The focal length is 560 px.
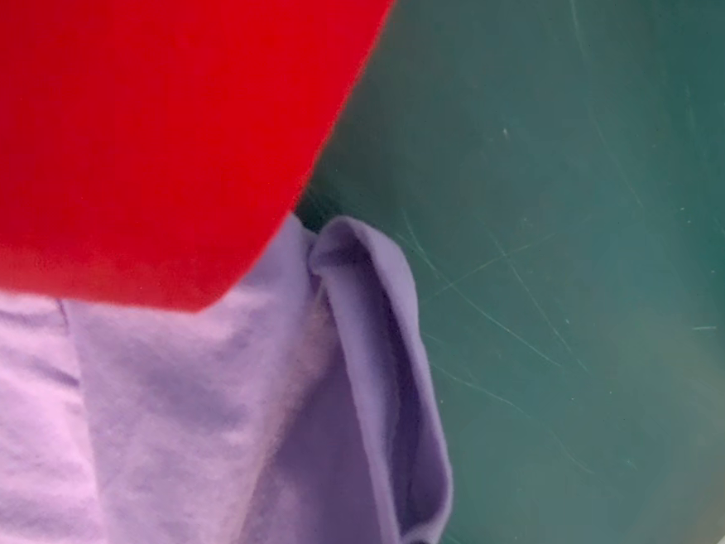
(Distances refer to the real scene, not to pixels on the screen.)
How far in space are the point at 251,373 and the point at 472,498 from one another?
130 millimetres

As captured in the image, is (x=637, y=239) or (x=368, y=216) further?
(x=637, y=239)

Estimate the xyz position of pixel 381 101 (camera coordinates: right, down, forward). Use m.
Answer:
(0.005, -0.038, 0.130)

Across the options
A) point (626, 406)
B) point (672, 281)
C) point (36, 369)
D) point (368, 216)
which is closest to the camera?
point (36, 369)

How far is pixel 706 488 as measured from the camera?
36.6 cm

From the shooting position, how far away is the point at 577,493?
27.3 cm

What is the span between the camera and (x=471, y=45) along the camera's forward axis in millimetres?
134

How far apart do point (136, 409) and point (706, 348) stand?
26.4 centimetres

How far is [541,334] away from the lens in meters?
0.20

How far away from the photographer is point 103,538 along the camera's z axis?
0.15m

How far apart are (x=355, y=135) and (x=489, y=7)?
45 millimetres

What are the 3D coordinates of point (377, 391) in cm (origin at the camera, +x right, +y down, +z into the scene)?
(0.4, 2.3, 12.0)

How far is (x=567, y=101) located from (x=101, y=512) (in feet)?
0.52

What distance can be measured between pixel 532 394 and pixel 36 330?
0.17 metres

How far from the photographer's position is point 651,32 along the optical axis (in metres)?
0.16

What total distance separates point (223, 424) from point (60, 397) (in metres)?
0.04

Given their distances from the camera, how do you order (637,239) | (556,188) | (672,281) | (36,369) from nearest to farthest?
(36,369), (556,188), (637,239), (672,281)

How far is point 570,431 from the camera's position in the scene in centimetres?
24.3

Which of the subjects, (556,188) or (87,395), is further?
(556,188)

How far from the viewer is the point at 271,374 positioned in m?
0.14

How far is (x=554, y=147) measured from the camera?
162 mm

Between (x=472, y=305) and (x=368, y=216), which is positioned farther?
(x=472, y=305)

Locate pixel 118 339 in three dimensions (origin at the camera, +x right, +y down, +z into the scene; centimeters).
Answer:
(-5.3, 1.3, 12.6)
